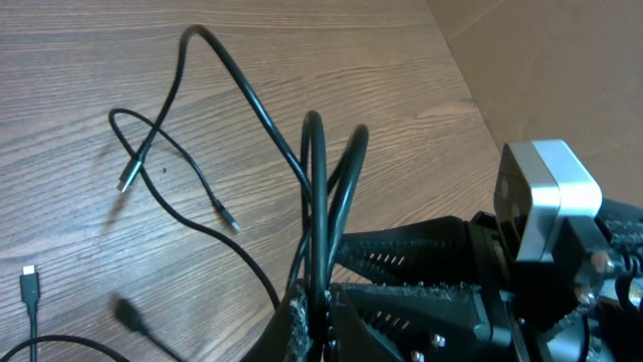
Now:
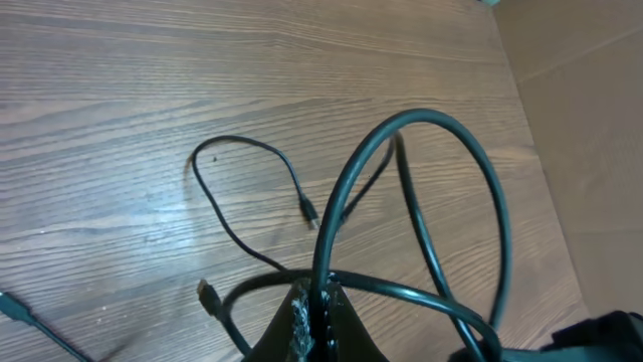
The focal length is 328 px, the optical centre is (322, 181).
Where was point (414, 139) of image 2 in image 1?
[352, 110]
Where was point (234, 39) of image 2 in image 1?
[142, 36]
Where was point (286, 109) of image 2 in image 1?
[212, 100]
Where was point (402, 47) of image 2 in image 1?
[326, 21]
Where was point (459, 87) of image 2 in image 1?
[390, 53]
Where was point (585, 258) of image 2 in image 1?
hidden
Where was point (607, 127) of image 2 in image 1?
[532, 69]
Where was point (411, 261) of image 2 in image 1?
[367, 229]
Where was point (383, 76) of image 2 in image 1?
[310, 53]
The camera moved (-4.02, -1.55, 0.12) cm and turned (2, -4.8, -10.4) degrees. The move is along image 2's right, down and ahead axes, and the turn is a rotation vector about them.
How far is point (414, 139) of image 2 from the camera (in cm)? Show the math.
Same point in image 1: (352, 110)
Lens distortion: small
With the camera's turn undone = (352, 110) rotated by (-2, 4.8, 10.4) degrees = (391, 130)
Shift in x = 391 − 414 = -23 px
Pixels from centre = 391 − 322 = 69 px
Depth = (focal length × move right − pixels from centre × move ahead) / shift = (328 × (-4.02) − 69 × 0.12) / (-23) = (-1318.56 − 8.28) / (-23) = -1326.84 / (-23) = 57.7 cm
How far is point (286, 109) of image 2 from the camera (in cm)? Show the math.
Same point in image 1: (212, 100)
Lens distortion: small
With the camera's turn undone = (212, 100) rotated by (-2, 4.8, 10.4) degrees = (257, 98)
Shift in x = 257 − 286 = -29 px
Pixels from centre = 257 − 322 = -65 px
Depth = (focal length × move right − pixels from centre × move ahead) / shift = (328 × (-4.02) − (-65) × 0.12) / (-29) = (-1318.56 − (-7.8)) / (-29) = -1310.76 / (-29) = 45.2 cm
